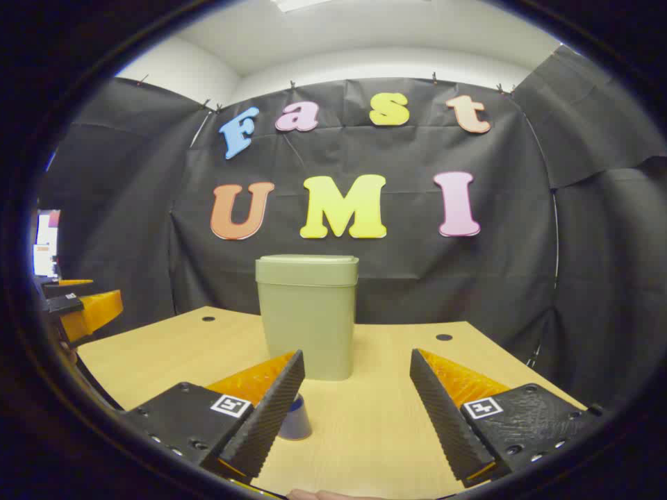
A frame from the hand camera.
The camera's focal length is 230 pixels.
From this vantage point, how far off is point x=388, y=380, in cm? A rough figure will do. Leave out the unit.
40
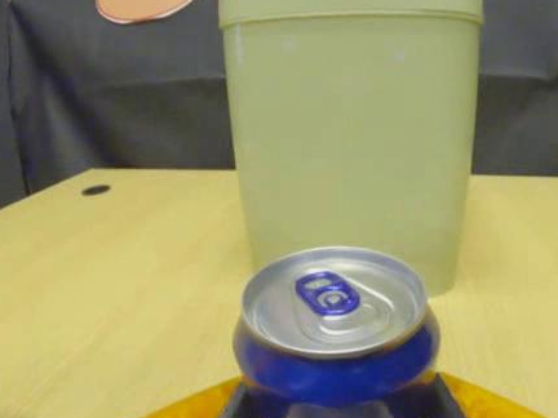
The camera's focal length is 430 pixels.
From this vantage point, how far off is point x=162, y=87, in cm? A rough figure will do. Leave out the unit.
81
